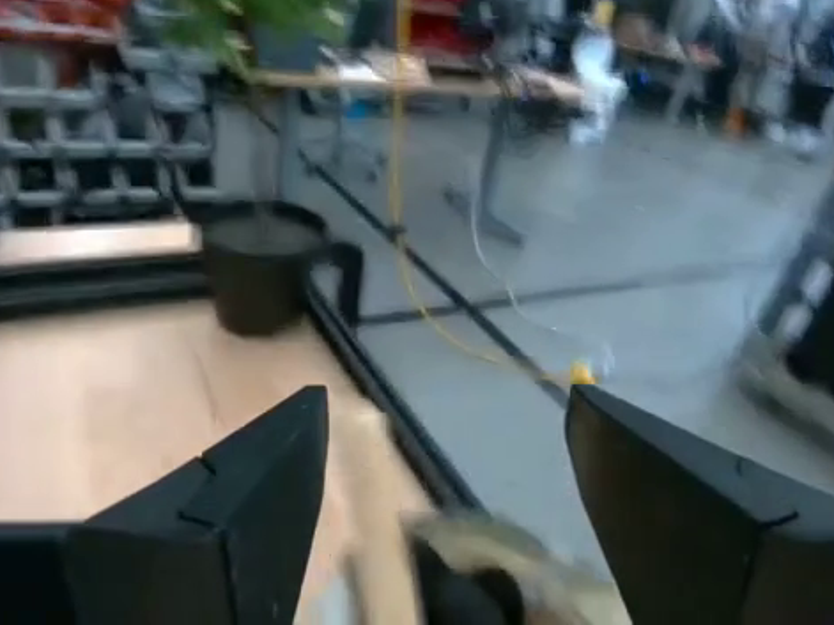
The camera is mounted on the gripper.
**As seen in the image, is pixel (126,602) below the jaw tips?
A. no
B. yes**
B

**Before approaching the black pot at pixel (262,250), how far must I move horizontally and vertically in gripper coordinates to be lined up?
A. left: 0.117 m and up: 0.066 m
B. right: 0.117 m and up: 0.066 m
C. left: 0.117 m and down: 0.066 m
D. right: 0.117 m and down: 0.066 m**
C

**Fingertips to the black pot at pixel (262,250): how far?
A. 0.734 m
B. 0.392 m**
B

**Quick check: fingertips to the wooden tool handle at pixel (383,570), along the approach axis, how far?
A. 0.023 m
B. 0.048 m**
B

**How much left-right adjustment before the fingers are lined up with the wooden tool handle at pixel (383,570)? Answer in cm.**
Left: 1.3 cm

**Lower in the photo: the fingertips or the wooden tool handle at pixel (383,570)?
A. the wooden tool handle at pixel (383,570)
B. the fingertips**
A

